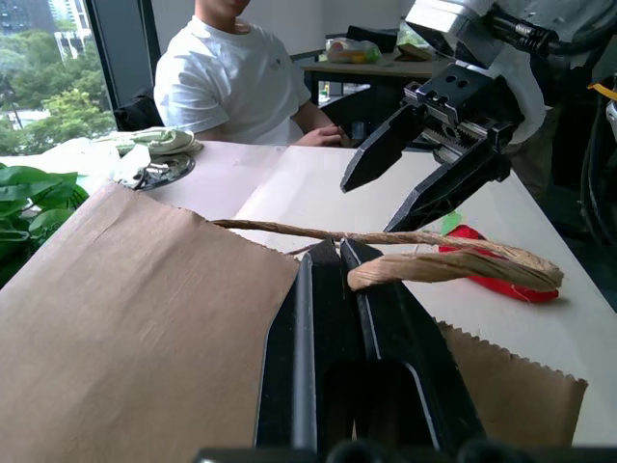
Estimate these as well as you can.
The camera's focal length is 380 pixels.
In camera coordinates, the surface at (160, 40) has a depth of 95 cm.
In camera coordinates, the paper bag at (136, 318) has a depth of 11 cm.
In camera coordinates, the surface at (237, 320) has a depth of 11 cm.
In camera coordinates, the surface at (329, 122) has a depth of 100 cm.
